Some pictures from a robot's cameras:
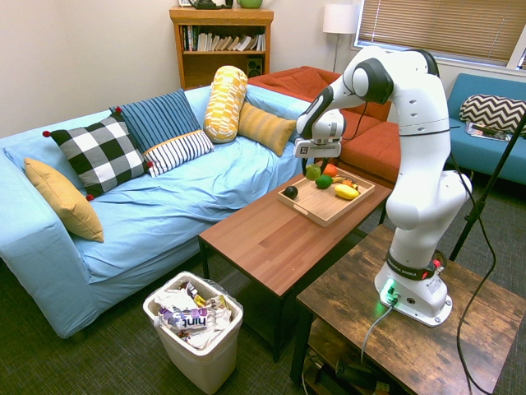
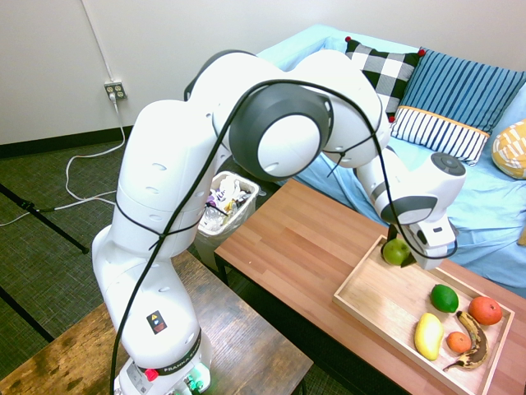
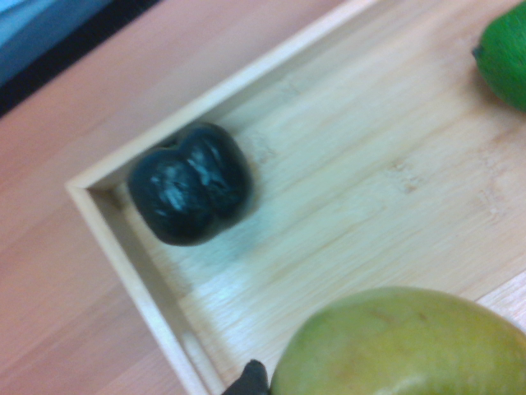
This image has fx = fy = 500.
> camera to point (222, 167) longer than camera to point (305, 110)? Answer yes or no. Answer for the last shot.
No.
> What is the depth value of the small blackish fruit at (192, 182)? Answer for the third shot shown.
23.8 cm.
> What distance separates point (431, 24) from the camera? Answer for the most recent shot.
28.0 cm.
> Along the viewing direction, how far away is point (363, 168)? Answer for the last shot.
27.8 cm.
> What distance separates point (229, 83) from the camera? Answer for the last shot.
27.1 cm.
